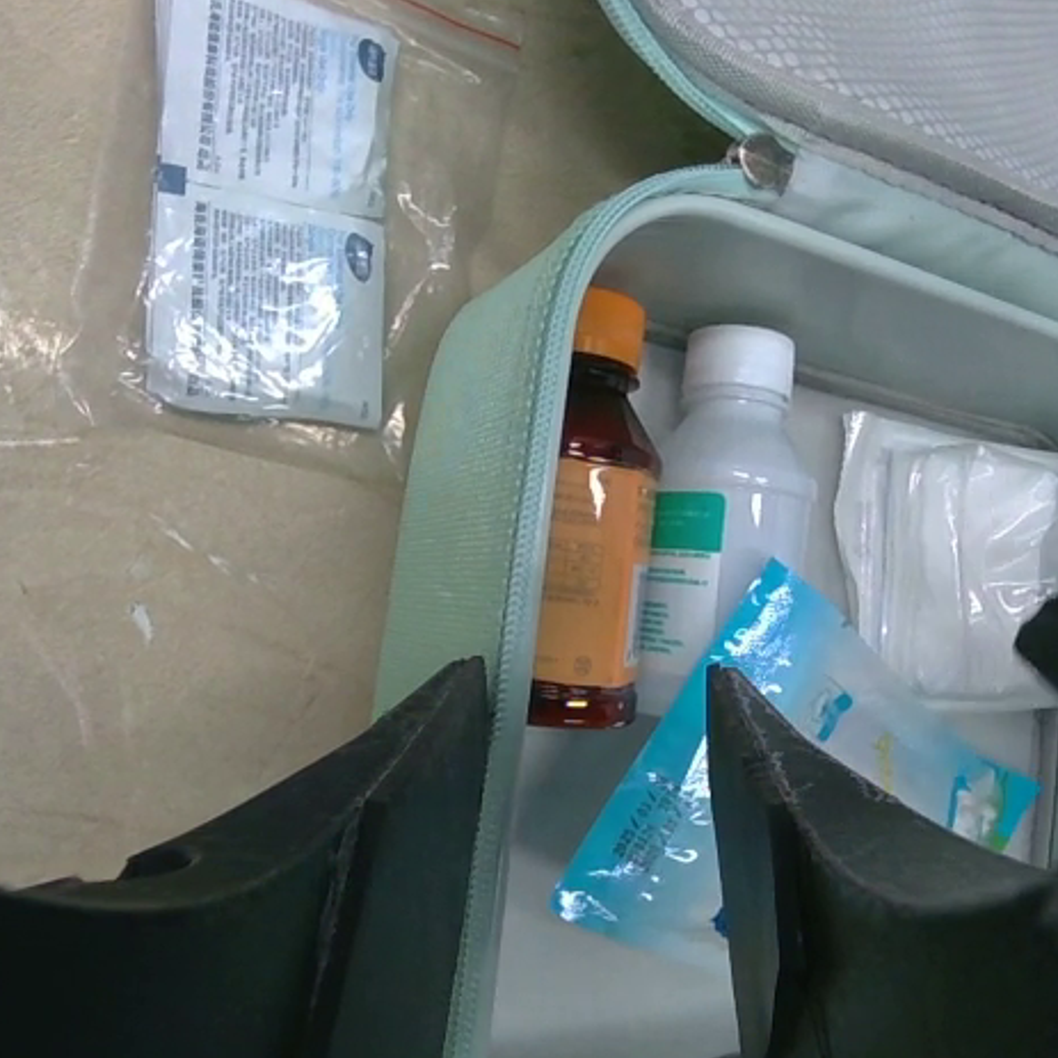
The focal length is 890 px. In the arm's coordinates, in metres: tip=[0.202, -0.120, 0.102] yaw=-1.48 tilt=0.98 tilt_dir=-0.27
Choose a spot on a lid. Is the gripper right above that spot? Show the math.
Lid: at (611, 318)
Going straight down, the gripper lands at: (442, 647)
Offset right in the picture: about 0.026 m
Offset up in the picture: about 0.077 m
Picture right, in the arm's axes = (cos(yaw), sin(yaw)) = (cos(-1.48), sin(-1.48)) = (0.091, -0.996)
Picture up, in the arm's axes = (-sin(yaw), cos(yaw)) = (0.996, 0.091)
Move = offset right * picture right + offset up * picture up = 0.026 * (0.091, -0.996) + 0.077 * (0.996, 0.091) = (0.079, -0.019) m
New position = tip + move = (0.202, -0.120) + (0.079, -0.019) = (0.281, -0.139) m
Length of the move = sqrt(0.079^2 + (-0.019)^2) = 0.081 m
Lined up (within 0.02 m)? 0.081 >= 0.02, so no
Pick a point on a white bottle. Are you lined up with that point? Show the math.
White bottle: at (736, 497)
Going straight down, the gripper lands at: (442, 647)
Offset right in the picture: about 0.058 m
Offset up in the picture: about 0.038 m
Picture right, in the arm's axes = (cos(yaw), sin(yaw)) = (cos(-1.48), sin(-1.48)) = (0.091, -0.996)
Picture up, in the arm's axes = (-sin(yaw), cos(yaw)) = (0.996, 0.091)
Move = offset right * picture right + offset up * picture up = 0.058 * (0.091, -0.996) + 0.038 * (0.996, 0.091) = (0.043, -0.054) m
New position = tip + move = (0.202, -0.120) + (0.043, -0.054) = (0.245, -0.174) m
Length of the move = sqrt(0.043^2 + (-0.054)^2) = 0.069 m
Lined up (within 0.02 m)? 0.069 >= 0.02, so no
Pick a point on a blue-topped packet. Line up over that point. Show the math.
Blue-topped packet: at (640, 883)
Going straight down, the gripper lands at: (442, 647)
Offset right in the picture: about 0.034 m
Offset up in the picture: about -0.051 m
Picture right, in the arm's axes = (cos(yaw), sin(yaw)) = (cos(-1.48), sin(-1.48)) = (0.091, -0.996)
Picture up, in the arm's axes = (-sin(yaw), cos(yaw)) = (0.996, 0.091)
Move = offset right * picture right + offset up * picture up = 0.034 * (0.091, -0.996) + (-0.051) * (0.996, 0.091) = (-0.048, -0.039) m
New position = tip + move = (0.202, -0.120) + (-0.048, -0.039) = (0.154, -0.159) m
Length of the move = sqrt((-0.048)^2 + (-0.039)^2) = 0.062 m
Lined up before moving (within 0.02 m)? 0.062 >= 0.02, so no
